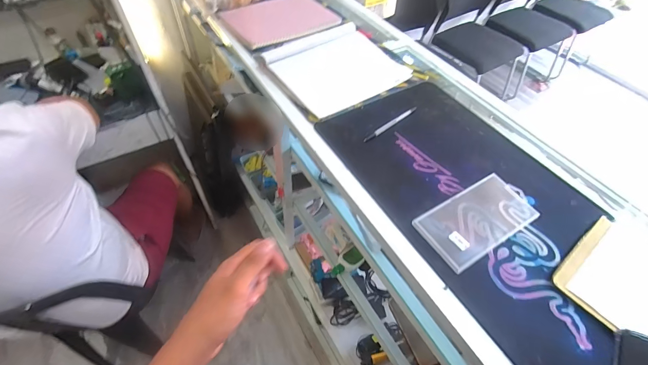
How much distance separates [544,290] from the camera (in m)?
0.404

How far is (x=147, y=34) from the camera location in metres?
1.287

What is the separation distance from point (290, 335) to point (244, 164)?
0.796m

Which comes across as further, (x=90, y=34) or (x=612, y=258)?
(x=90, y=34)

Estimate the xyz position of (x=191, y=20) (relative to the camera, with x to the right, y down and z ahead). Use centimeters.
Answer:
(-56.3, -68.9, 130.9)

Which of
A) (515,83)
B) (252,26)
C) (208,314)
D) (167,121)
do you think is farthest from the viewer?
(515,83)

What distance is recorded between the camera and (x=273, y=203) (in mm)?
1354

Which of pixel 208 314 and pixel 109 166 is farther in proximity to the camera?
pixel 109 166

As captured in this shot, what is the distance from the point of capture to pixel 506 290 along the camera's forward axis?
40.1 centimetres

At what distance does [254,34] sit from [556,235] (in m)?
0.847

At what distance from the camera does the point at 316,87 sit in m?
0.650

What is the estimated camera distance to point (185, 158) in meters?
1.253

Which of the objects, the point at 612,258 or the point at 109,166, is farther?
the point at 109,166

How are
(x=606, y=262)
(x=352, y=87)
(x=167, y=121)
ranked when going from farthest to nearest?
(x=167, y=121), (x=352, y=87), (x=606, y=262)

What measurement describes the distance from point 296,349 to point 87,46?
1.481 meters

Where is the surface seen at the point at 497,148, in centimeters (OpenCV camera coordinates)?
(30.6, -6.1, 55.7)

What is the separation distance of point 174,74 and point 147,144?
1.734 ft

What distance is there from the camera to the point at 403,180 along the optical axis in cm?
50.4

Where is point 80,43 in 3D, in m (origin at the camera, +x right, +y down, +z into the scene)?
(-0.915, -0.523, 1.153)

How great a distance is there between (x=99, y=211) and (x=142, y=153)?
0.960 meters

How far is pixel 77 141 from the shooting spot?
767 millimetres

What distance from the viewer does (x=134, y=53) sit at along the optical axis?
2.988 ft

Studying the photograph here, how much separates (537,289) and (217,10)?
0.893 m
